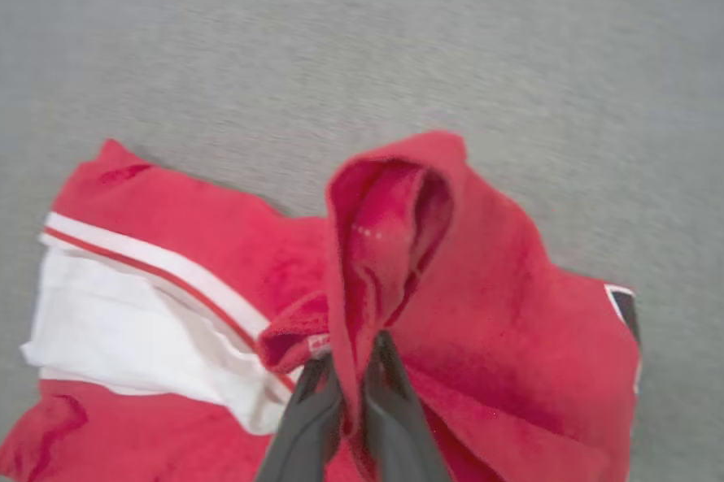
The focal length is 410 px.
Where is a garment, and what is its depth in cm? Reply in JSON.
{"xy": [207, 280], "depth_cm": 17.8}
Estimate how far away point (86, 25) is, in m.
0.27
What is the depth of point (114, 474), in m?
0.18
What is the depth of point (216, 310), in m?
0.17
